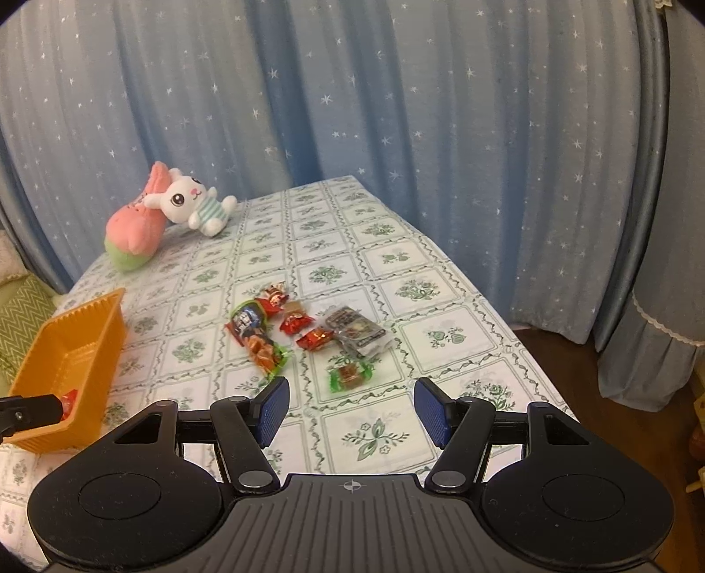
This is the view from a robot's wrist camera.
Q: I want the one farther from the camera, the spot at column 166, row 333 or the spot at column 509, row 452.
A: spot at column 166, row 333
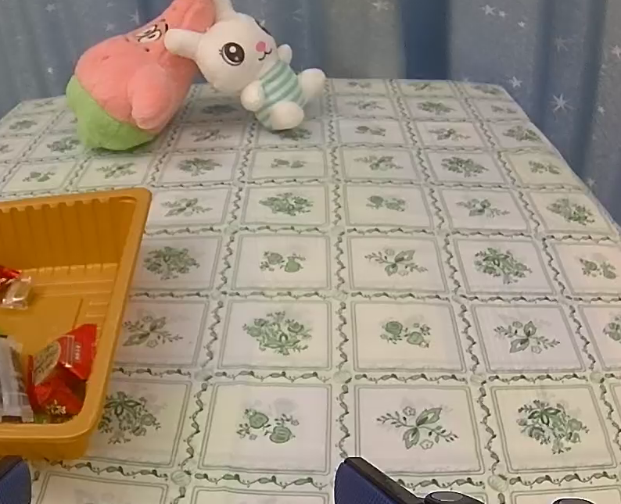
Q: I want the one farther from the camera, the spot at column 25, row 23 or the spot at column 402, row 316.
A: spot at column 25, row 23
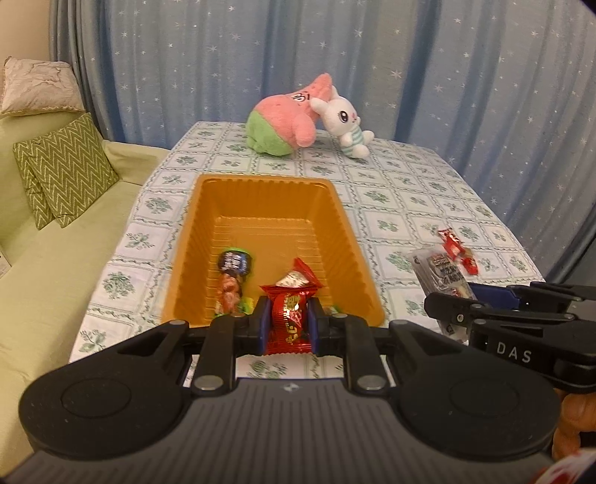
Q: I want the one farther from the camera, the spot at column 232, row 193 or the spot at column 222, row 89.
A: spot at column 222, row 89
